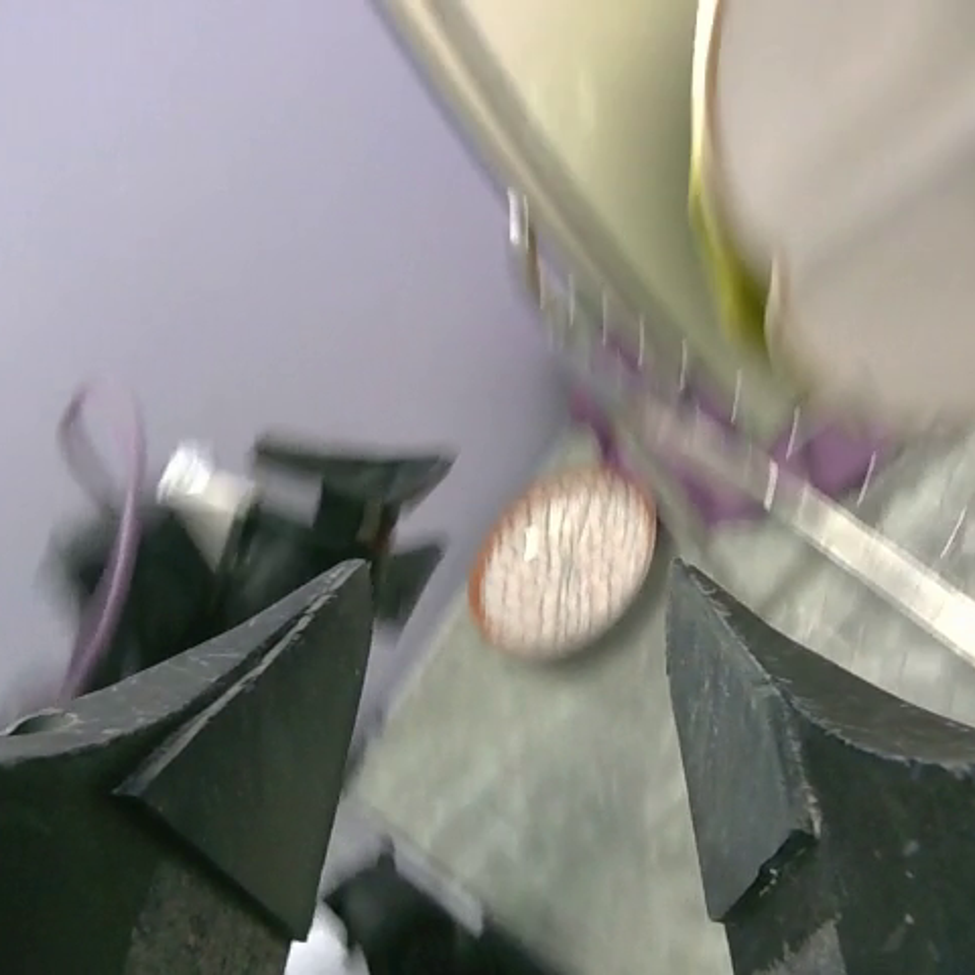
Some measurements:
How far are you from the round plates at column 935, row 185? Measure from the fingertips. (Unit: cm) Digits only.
17.6
